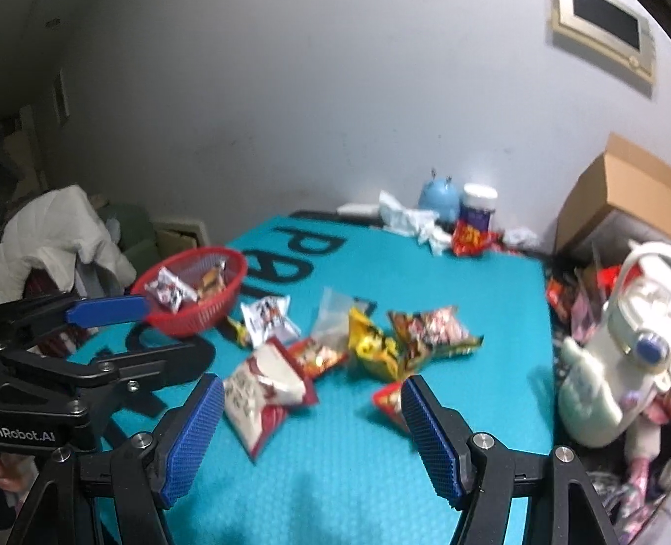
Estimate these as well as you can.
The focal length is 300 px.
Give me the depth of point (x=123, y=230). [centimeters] Its depth is about 105.6 cm.
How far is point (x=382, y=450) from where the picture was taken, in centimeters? It's 22.6 cm away.
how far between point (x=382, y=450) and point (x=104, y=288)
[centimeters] Roughly 84.7 cm.
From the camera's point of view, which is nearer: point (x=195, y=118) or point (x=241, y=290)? I'd say point (x=241, y=290).
